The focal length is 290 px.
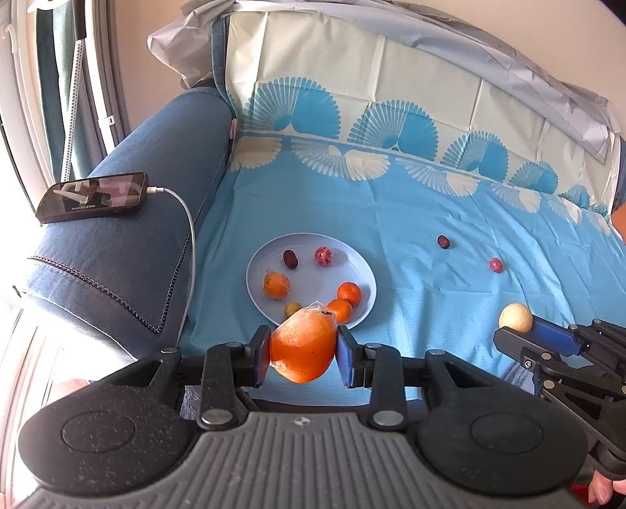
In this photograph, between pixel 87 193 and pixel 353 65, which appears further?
pixel 353 65

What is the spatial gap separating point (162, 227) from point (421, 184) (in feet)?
2.099

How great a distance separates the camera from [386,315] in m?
0.435

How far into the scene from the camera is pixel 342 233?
0.558 metres

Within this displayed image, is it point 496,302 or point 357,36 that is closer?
point 496,302

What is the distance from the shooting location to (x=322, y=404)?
1.119ft

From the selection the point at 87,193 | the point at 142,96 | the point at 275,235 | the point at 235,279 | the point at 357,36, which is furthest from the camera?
the point at 142,96

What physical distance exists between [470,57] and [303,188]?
2.068 ft

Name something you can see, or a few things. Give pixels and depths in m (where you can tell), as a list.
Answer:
- white charging cable (193,235)
- pale plate (353,268): 0.484 m
- phone (92,197): 0.294 m

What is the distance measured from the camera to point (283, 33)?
57.0 centimetres

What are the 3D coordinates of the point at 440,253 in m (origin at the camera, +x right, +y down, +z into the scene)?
(0.277, -0.017, 0.549)

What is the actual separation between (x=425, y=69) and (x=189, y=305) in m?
0.803

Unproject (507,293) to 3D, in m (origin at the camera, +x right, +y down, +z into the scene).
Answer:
(0.413, 0.064, 0.487)

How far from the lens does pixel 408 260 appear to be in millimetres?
525

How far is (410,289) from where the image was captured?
1.543 feet

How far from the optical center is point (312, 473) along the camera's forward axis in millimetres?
44

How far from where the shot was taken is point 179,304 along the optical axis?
369mm

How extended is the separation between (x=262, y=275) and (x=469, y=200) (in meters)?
0.607
